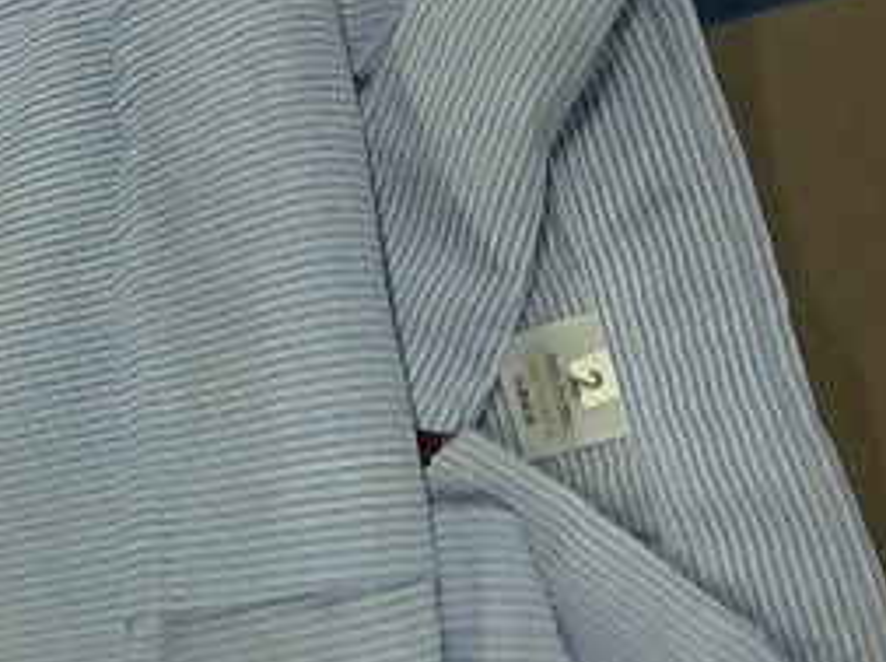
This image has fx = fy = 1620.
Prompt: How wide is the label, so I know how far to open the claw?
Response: Roughly 0.022 metres.

